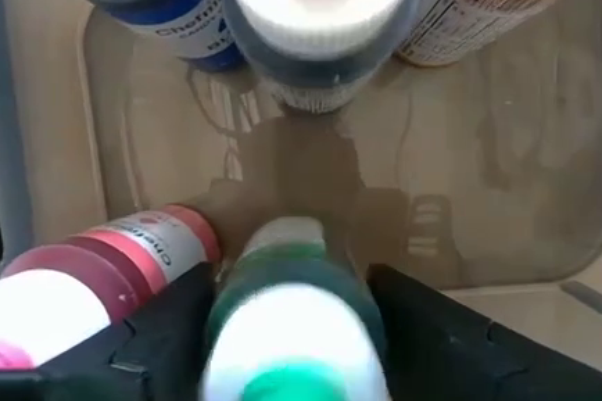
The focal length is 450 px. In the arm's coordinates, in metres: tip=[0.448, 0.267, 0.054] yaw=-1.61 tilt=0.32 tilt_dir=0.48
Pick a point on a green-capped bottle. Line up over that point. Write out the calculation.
Green-capped bottle: pixel (285, 353)
Going straight down, the gripper lands at: (289, 282)
Offset right in the image ≈ 0.003 m
Offset up in the image ≈ 0.001 m
Image right, in the arm's axes = (cos(yaw), sin(yaw)) = (cos(-1.61), sin(-1.61)) = (-0.039, -0.999)
Image up, in the arm's axes = (-sin(yaw), cos(yaw)) = (0.999, -0.039)
Move = offset right × image right + offset up × image up = 0.003 × (-0.039, -0.999) + 0.001 × (0.999, -0.039) = (0.001, -0.003) m
Goal = tip + move = (0.448, 0.267) + (0.001, -0.003) = (0.449, 0.264) m
Distance to move = √(0.001² + (-0.003)²) = 0.003 m
Already lined up (within 0.02 m)? 0.003 < 0.02, so yes
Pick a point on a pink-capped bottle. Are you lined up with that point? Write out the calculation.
Pink-capped bottle: pixel (78, 296)
Going straight down, the gripper lands at: (289, 282)
Offset right in the image ≈ -0.040 m
Offset up in the image ≈ 0.002 m
Image right, in the arm's axes = (cos(yaw), sin(yaw)) = (cos(-1.61), sin(-1.61)) = (-0.039, -0.999)
Image up, in the arm's axes = (-sin(yaw), cos(yaw)) = (0.999, -0.039)
Move = offset right × image right + offset up × image up = -0.040 × (-0.039, -0.999) + 0.002 × (0.999, -0.039) = (0.004, 0.040) m
Goal = tip + move = (0.448, 0.267) + (0.004, 0.040) = (0.452, 0.307) m
Distance to move = √(0.004² + 0.040²) = 0.040 m
Lined up (within 0.02 m)? 0.040 ≥ 0.02, so no
